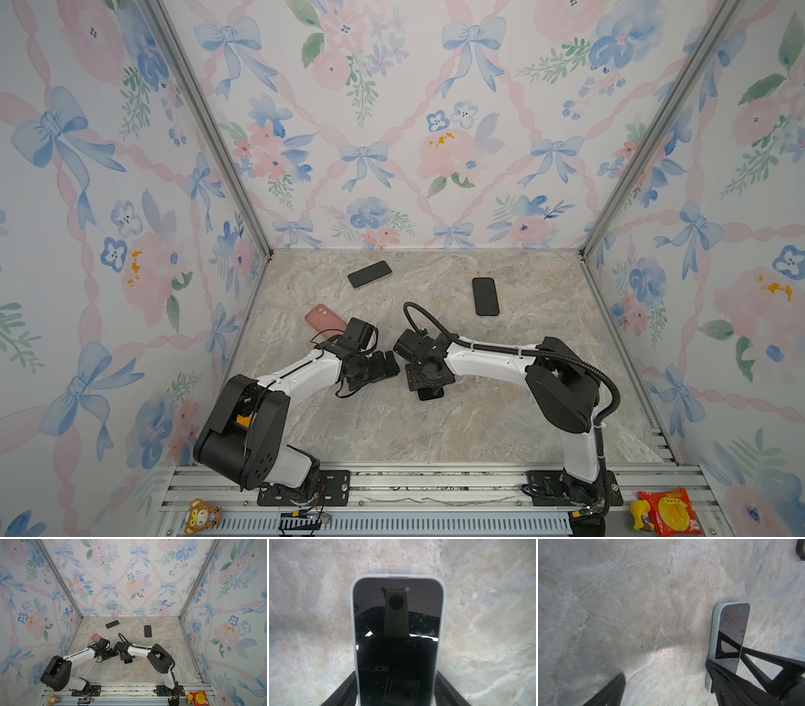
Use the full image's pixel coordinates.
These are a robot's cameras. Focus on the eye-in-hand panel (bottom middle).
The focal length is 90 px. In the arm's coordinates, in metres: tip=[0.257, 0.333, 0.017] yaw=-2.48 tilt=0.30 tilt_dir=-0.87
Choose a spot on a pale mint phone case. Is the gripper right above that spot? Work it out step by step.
Pale mint phone case: pixel (353, 626)
Going straight down, the gripper lands at: (394, 675)
Offset right in the picture ≈ -0.039 m
Offset up in the picture ≈ 0.048 m
Picture right, in the arm's axes = (cos(yaw), sin(yaw)) = (cos(-2.48), sin(-2.48)) = (-0.789, -0.614)
Picture up, in the arm's axes = (-sin(yaw), cos(yaw)) = (0.614, -0.789)
Move = offset right × picture right + offset up × picture up = -0.039 × (-0.789, -0.614) + 0.048 × (0.614, -0.789) = (0.060, -0.014) m
Goal = tip + move = (0.257, 0.333) + (0.060, -0.014) = (0.317, 0.319) m
Distance to move = √(0.060² + (-0.014)²) = 0.062 m
Lined up (within 0.02 m)? 0.062 ≥ 0.02, so no
